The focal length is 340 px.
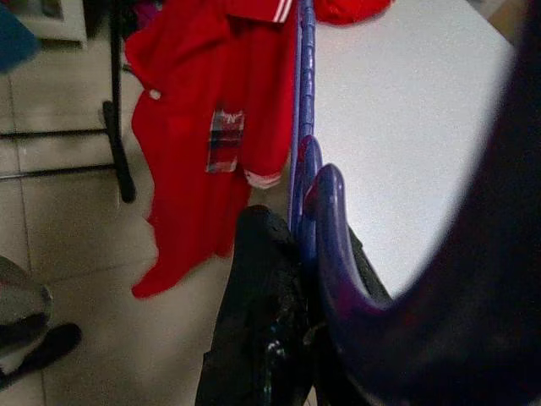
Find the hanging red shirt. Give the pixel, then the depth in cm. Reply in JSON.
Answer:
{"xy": [215, 127], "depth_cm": 40.3}

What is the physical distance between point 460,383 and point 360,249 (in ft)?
0.099

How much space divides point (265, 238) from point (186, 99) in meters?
0.339

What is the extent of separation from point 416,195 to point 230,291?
29.5 centimetres

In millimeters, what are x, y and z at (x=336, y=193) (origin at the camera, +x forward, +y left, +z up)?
(71, -14, 2)

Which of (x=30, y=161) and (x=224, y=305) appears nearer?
(x=224, y=305)

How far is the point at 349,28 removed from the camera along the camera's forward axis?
0.470 metres

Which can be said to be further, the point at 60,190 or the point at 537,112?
the point at 60,190

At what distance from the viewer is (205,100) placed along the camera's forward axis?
0.377 m

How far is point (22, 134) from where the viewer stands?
3.211 ft

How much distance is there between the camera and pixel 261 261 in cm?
6.7

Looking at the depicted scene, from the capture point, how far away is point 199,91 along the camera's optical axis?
1.212 feet

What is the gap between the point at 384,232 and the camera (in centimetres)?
28.0

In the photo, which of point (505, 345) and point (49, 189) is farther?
point (49, 189)

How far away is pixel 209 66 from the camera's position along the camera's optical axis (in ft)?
1.147

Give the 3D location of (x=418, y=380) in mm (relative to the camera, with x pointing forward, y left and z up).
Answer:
(50, -22, -26)

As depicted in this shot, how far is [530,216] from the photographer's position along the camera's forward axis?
0.041 m
